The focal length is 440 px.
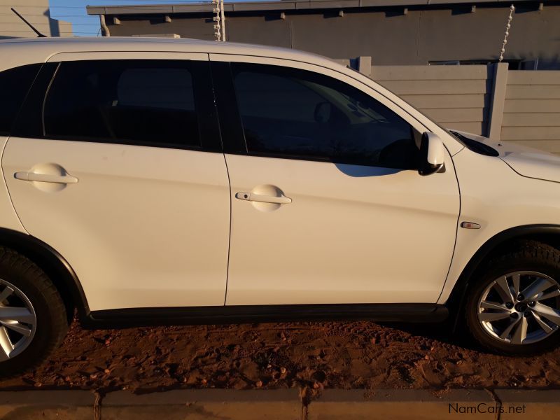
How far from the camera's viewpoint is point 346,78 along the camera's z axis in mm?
2537

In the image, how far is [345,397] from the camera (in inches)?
96.3

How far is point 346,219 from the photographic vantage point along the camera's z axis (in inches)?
96.8

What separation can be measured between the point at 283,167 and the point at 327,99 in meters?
0.60

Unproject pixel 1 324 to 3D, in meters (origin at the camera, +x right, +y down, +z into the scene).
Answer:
(-1.57, 0.64, 2.47)

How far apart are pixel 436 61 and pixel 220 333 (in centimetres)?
1167

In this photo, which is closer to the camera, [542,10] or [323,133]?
[323,133]

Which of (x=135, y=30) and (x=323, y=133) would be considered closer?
(x=323, y=133)

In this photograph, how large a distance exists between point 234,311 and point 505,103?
20.7 ft

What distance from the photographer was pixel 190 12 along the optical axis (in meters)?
11.8

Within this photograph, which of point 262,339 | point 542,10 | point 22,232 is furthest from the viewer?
point 542,10

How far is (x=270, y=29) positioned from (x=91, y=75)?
10.7 m

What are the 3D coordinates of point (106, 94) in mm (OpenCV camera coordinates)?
(-970, -646, 2451)

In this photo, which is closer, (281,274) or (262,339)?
(281,274)

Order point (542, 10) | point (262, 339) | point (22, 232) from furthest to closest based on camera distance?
point (542, 10), point (262, 339), point (22, 232)

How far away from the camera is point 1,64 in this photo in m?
2.37

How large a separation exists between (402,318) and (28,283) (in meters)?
2.15

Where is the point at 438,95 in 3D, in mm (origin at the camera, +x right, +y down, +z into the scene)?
(2507, -1810, 6949)

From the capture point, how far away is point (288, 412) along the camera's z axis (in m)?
2.36

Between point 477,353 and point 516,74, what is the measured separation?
5526 millimetres

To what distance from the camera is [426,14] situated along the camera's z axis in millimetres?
12039

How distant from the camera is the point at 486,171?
252cm

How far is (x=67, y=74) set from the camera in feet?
7.91
